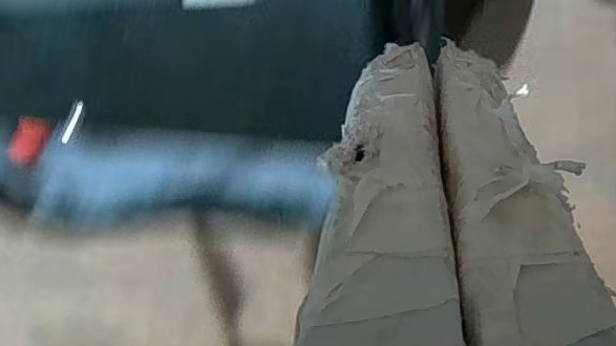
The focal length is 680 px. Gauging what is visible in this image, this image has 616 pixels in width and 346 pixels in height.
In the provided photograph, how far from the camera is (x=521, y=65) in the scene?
37.1 cm

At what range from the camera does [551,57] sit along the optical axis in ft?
1.191

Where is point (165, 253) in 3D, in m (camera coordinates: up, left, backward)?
(-0.062, 0.110, -0.556)

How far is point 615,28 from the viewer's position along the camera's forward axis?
0.342 m

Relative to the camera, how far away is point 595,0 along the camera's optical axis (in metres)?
0.337

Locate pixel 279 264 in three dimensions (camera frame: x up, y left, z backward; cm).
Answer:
(-6.8, 1.9, -52.1)

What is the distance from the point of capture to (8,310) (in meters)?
0.672

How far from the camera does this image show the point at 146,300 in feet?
1.957

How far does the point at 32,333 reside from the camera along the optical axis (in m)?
0.681

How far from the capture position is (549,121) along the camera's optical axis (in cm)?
38.4

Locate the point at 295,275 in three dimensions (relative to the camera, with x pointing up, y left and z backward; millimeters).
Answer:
(-76, 8, -521)

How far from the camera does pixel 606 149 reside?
38.1 cm
